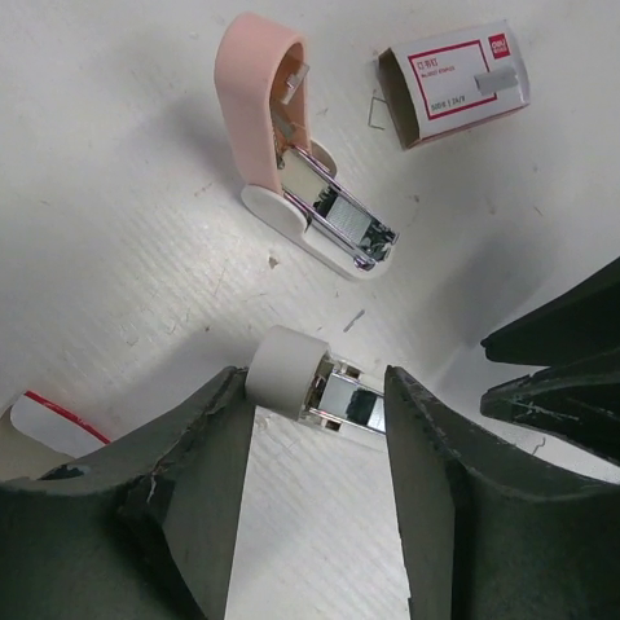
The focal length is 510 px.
Measured from the camera, the box is 8.3 in away.
The span of the box from edge to edge is 1.6 in.
